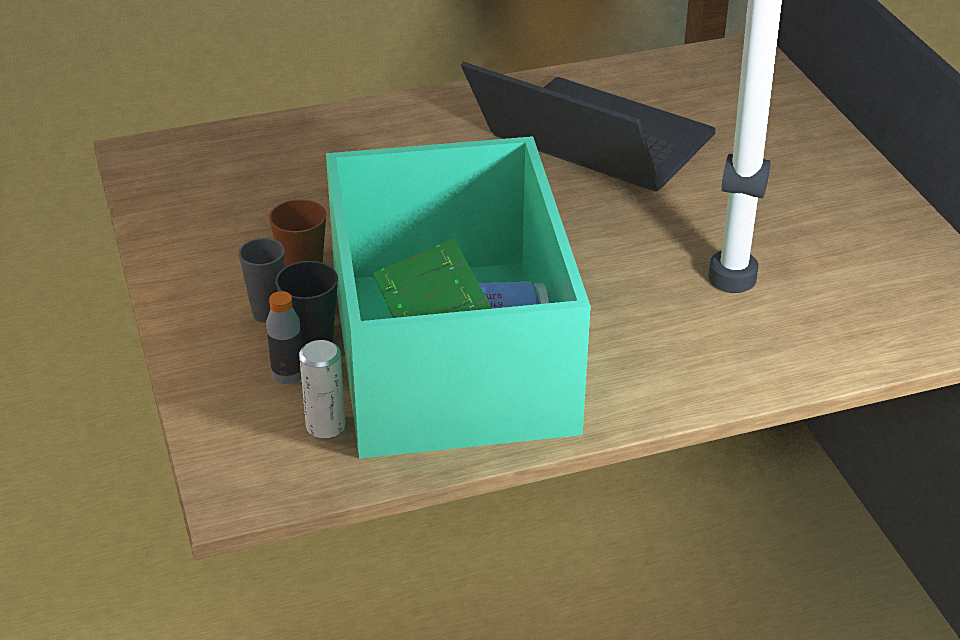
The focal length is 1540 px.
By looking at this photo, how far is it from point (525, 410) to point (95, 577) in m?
1.119

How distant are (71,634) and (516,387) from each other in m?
1.115

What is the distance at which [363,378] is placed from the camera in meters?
1.938

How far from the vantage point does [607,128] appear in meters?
2.398

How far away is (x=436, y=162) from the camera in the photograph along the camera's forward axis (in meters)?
2.215

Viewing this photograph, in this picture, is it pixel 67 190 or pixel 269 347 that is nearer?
pixel 269 347

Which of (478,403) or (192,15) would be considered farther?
(192,15)

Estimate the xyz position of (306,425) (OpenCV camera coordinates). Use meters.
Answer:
(-0.232, 0.141, 2.054)

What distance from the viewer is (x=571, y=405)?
6.637ft

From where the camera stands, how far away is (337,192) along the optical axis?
83.30 inches

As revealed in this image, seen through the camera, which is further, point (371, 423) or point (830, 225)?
point (830, 225)

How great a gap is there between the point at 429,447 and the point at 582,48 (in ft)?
8.058

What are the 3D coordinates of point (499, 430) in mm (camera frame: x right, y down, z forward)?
(26, 146, 2031)

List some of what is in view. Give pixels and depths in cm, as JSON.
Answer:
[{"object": "cup", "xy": [299, 230], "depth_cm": 233.1}]

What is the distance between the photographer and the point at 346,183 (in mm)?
2213

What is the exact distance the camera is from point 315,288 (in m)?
2.193

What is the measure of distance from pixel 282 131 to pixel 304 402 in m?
0.766

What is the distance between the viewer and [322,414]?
2.020 metres
